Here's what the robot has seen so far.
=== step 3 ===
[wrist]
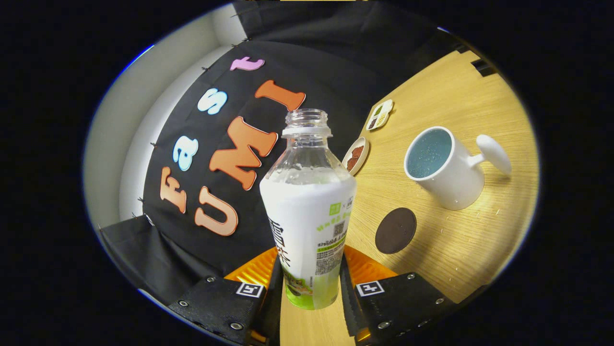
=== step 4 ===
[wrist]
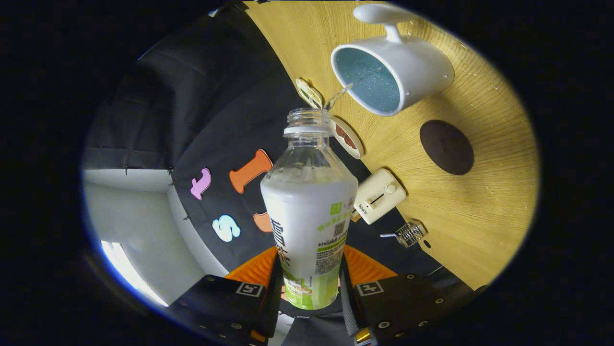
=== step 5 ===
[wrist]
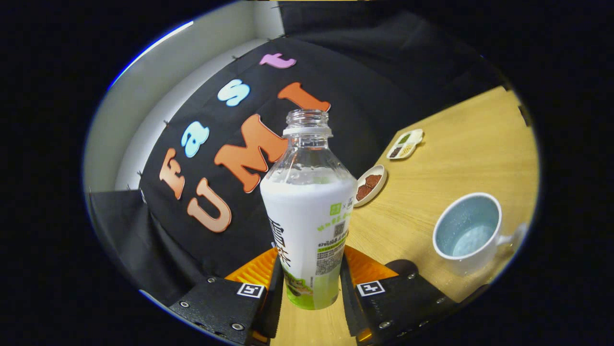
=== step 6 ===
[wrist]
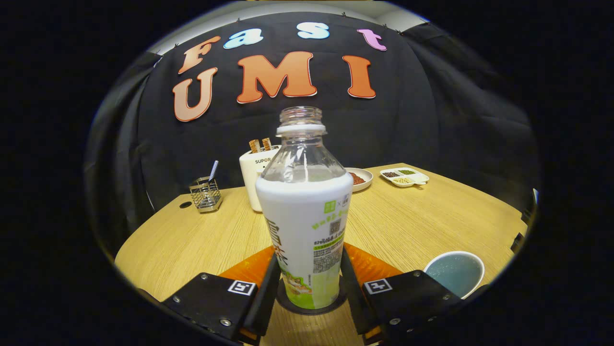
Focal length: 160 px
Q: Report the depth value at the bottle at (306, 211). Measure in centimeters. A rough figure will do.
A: Close to 8cm.
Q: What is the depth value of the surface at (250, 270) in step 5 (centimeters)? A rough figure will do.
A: It's about 9cm away.
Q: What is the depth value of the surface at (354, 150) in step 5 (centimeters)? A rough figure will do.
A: The depth is 76cm.
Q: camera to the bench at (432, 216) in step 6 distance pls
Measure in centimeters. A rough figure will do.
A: Its depth is about 26cm.
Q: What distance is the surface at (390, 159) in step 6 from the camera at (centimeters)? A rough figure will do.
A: 77cm or so.
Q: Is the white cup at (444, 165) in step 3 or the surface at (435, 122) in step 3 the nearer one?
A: The white cup at (444, 165) in step 3, it seems.
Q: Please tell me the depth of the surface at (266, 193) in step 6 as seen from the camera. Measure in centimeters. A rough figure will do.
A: Estimated at 8cm.
